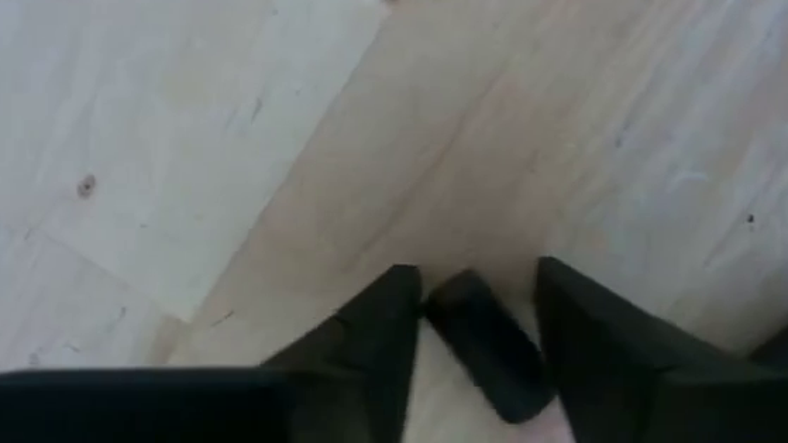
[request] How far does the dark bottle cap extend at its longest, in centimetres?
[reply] The maximum extent of the dark bottle cap is roughly 3.3 centimetres.
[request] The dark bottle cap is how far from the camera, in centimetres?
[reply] The range from the camera to the dark bottle cap is 9.1 centimetres.
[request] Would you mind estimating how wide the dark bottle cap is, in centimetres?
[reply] The dark bottle cap is roughly 1.4 centimetres across.
